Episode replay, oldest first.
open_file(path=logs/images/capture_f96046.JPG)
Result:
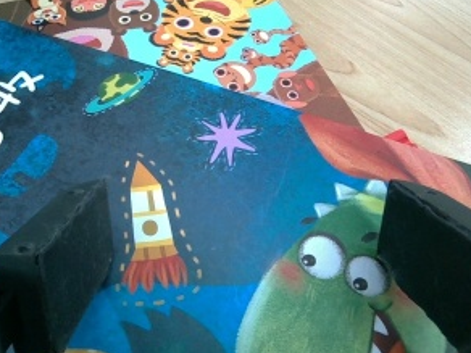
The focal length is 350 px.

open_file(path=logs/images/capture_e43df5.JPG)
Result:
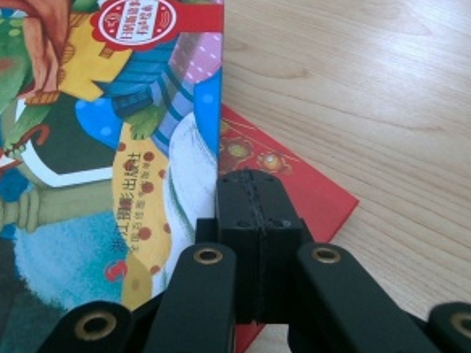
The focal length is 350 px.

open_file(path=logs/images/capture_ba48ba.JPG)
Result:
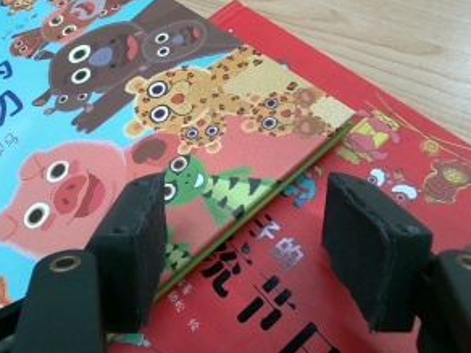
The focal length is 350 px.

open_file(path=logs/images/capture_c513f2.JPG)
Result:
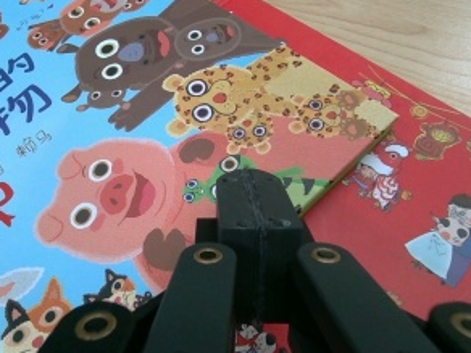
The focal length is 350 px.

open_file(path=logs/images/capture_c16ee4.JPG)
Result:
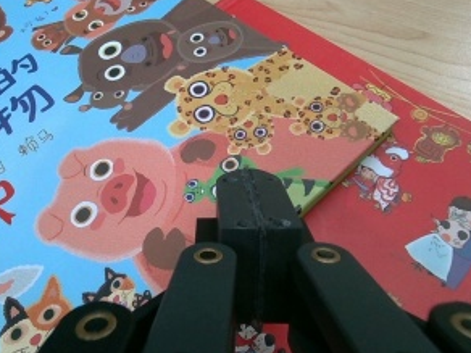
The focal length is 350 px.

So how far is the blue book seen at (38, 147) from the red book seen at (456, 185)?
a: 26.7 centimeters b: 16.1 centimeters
b
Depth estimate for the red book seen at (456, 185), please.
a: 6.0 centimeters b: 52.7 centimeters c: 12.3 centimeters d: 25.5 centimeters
c
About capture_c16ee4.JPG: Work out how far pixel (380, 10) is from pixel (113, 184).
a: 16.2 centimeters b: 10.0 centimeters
a
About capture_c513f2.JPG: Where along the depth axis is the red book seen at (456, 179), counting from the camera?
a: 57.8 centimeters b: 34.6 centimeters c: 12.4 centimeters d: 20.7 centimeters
c
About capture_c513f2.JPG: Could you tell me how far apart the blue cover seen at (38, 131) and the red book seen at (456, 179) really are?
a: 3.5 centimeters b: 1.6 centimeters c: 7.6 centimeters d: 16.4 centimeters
d
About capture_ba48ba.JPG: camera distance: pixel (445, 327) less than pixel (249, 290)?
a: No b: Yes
b
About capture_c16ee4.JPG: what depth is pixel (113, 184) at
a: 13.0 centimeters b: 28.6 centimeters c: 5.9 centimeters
a
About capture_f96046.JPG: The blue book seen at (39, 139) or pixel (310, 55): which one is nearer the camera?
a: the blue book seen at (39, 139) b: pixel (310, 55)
a
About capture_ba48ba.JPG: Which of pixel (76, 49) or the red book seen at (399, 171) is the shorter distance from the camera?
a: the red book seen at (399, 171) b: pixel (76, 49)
a
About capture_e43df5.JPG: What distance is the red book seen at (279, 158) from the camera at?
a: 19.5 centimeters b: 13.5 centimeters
b
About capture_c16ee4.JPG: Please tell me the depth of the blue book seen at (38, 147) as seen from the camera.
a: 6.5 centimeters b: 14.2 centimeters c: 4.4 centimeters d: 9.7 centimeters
b
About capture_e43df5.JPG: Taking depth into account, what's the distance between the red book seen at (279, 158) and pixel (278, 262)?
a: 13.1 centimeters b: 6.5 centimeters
b
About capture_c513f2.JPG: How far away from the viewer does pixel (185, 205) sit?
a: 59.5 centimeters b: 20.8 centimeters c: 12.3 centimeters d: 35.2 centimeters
c
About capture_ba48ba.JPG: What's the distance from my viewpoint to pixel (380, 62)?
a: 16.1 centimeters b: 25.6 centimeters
a
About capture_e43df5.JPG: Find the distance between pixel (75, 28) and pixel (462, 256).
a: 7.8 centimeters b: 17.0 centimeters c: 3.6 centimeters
b
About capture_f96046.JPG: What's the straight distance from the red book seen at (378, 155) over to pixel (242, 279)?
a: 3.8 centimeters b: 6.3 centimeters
b
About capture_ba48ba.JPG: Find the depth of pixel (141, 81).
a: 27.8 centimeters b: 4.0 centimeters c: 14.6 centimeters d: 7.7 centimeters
c
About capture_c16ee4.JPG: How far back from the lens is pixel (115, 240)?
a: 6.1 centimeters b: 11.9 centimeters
b
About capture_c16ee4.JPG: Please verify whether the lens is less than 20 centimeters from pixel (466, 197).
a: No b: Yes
b
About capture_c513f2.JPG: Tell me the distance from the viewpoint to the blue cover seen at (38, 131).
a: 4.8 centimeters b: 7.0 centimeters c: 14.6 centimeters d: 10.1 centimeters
c
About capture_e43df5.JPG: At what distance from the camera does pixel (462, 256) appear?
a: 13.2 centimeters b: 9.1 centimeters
a
